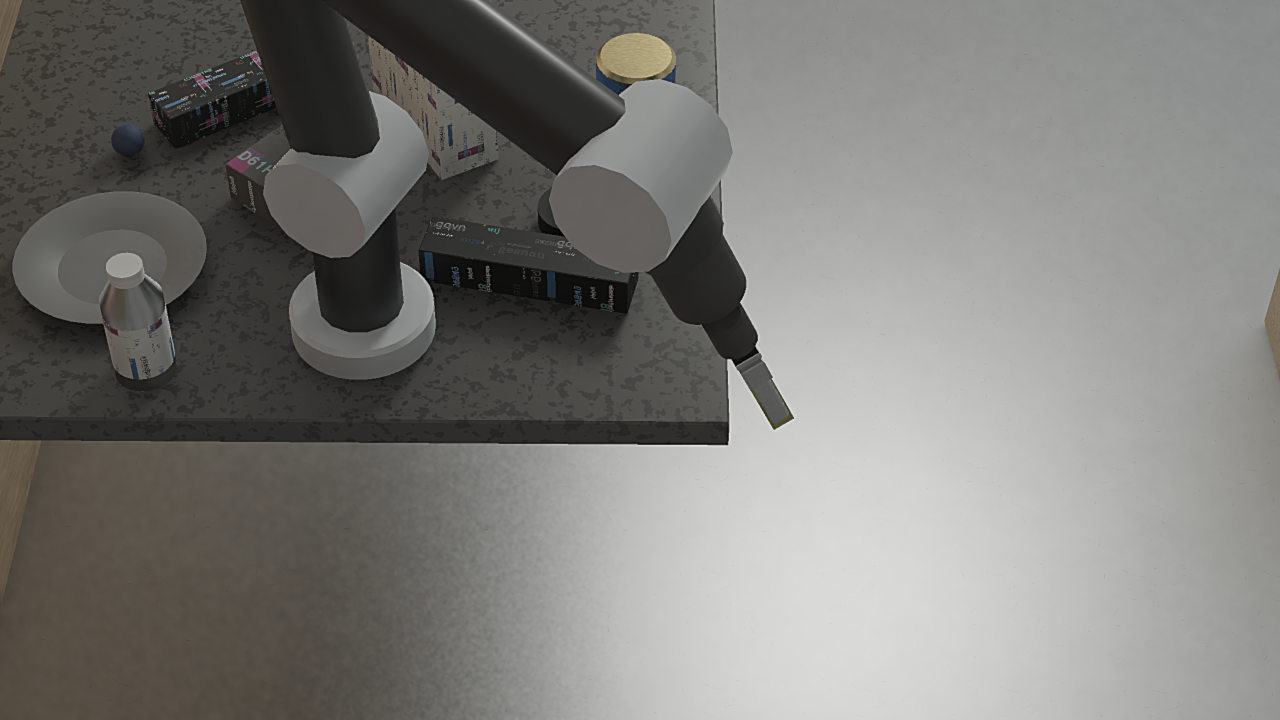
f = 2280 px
Prompt: The box at pixel 520,265 vs pixel 881,42: is the first one nearer the camera? Return JSON.
Response: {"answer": true}

Prompt: Is pixel 250,18 or is the plate at pixel 96,234 the farther one from the camera? Return JSON.
Response: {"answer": "plate at pixel 96,234"}

Prompt: Report the depth value at the ball at pixel 127,140. In meters, please. Return JSON.
Response: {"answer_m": 2.14}

Prompt: Range to the bottle at pixel 136,325 (meters)? Return JSON.
Response: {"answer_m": 1.90}

Prompt: Need depth of pixel 867,510 from the camera. In meters, please. Return JSON.
Response: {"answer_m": 2.87}

Prompt: Pixel 274,556 closer than pixel 718,55? Return JSON.
Response: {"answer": true}

